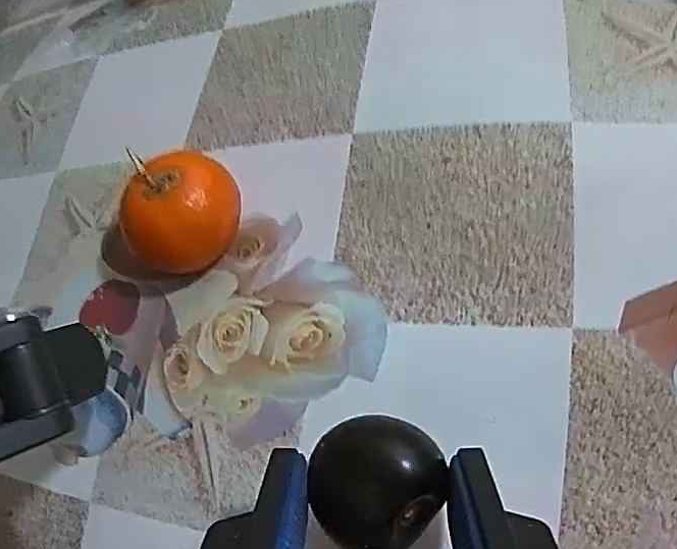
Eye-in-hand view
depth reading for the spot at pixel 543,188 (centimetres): 16.2
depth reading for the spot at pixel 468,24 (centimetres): 19.7
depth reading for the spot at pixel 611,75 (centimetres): 17.0
